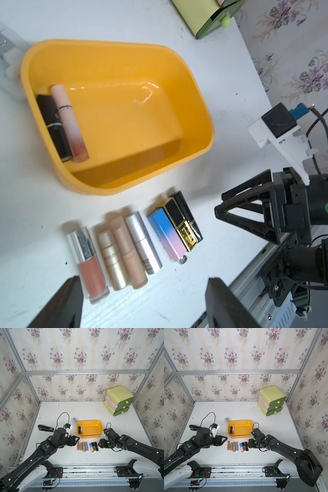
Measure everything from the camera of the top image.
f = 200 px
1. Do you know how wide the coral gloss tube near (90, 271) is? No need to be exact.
roughly 2 cm
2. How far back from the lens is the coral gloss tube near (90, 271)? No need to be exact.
roughly 21 cm
